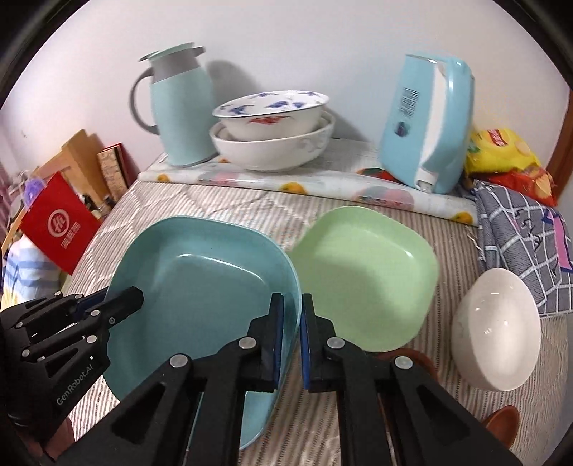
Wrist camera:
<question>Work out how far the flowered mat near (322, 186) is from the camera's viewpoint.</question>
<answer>28.4 cm</answer>
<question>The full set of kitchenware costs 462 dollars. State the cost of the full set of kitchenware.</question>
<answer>The full set costs 462 dollars.</answer>
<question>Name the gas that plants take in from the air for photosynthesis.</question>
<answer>Plants take in carbon dioxide for photosynthesis.</answer>
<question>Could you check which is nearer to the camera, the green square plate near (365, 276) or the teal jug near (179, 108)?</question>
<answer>the green square plate</answer>
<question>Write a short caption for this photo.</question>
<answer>Robot gripper among tabletop crockery</answer>
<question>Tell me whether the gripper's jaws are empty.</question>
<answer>No, they aren't.</answer>
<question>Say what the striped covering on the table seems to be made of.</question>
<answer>It seems to be made of woven fabric.</answer>
